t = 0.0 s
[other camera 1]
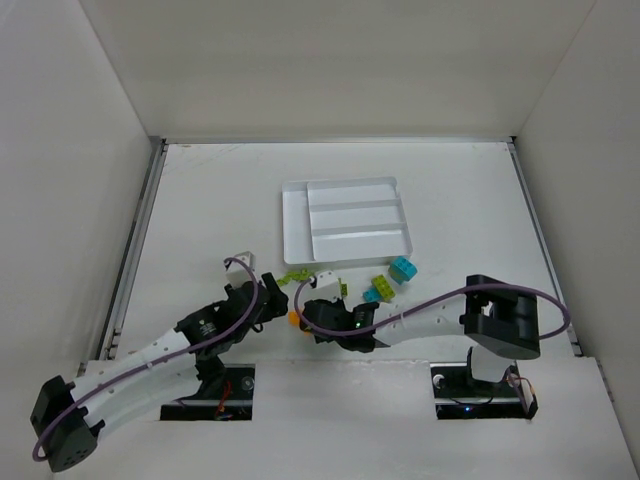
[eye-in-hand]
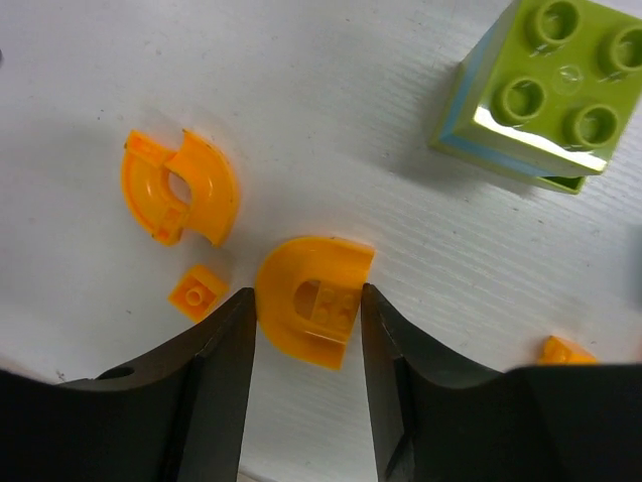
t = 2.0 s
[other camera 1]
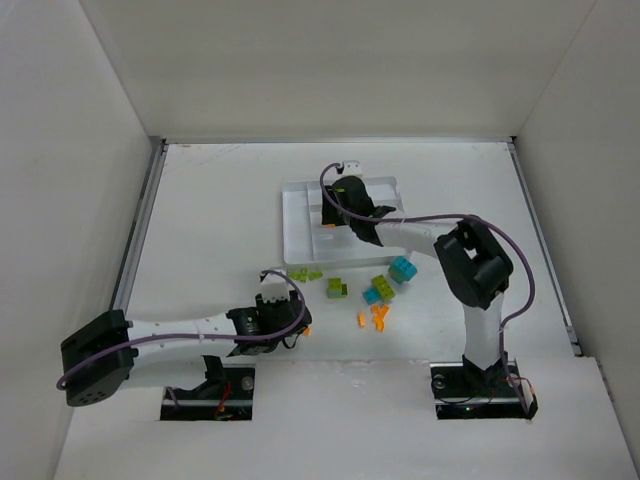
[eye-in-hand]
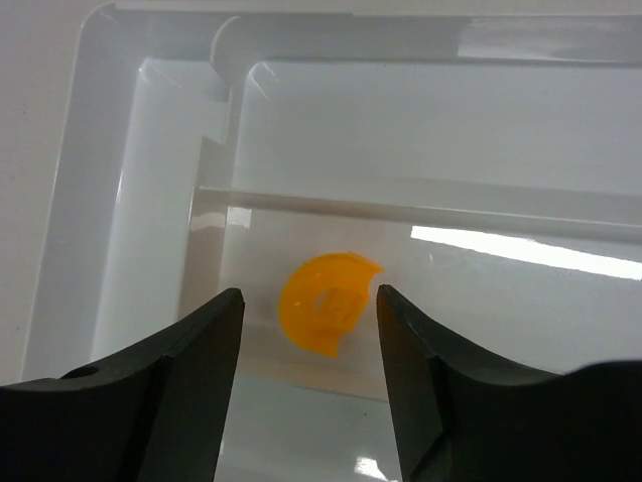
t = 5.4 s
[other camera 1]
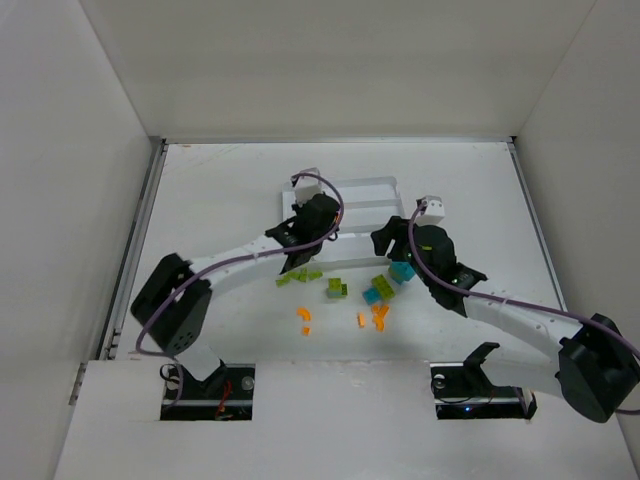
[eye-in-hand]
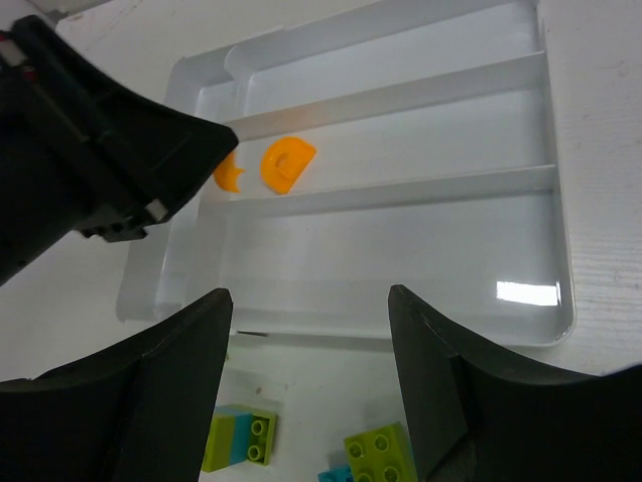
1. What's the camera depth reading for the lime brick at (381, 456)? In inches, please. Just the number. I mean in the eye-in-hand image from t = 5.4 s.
8.5
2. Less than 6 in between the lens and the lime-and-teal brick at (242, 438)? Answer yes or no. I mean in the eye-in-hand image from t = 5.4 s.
No.
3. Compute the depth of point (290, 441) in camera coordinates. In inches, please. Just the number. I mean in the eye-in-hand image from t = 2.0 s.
7.7
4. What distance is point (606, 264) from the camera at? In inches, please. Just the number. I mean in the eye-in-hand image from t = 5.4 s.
9.0
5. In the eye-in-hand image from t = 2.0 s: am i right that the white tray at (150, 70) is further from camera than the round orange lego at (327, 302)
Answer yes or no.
Yes.
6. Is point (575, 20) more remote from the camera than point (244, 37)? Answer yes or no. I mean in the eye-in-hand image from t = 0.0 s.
No.
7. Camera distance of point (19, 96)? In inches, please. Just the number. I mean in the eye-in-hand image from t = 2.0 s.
9.8
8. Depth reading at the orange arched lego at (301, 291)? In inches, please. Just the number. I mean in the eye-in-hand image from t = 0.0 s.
5.9
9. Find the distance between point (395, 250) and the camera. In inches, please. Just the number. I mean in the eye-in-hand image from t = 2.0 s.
7.5
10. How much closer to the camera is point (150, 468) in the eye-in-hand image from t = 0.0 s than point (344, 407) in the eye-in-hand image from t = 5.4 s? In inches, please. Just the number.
8.2
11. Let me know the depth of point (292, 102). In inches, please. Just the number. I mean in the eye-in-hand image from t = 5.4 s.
14.6
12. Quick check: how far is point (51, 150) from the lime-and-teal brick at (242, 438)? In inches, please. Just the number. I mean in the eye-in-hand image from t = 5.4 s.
8.2
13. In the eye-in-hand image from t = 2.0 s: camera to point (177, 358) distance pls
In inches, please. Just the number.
3.3
